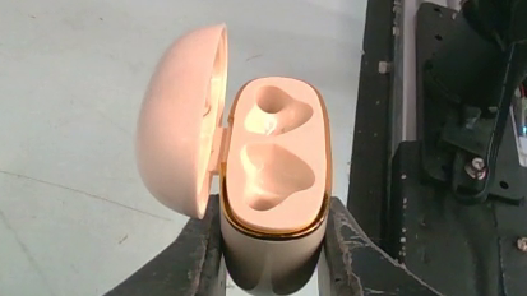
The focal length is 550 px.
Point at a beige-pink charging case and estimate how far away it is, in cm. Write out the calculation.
Location: (267, 153)
Opposite edges: (159, 61), (322, 236)
Span in pixels = sqrt((322 - 159)^2 + (236 - 61)^2) = 239 px
Real span ≈ 4.8 cm
Depth = focal length * real span / span in pixels = 550 * 4.8 / 239 = 11.0 cm
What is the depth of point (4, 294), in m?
0.249
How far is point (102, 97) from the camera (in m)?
0.338
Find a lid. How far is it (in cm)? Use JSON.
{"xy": [181, 115], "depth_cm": 10.1}
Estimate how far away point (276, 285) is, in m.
0.112
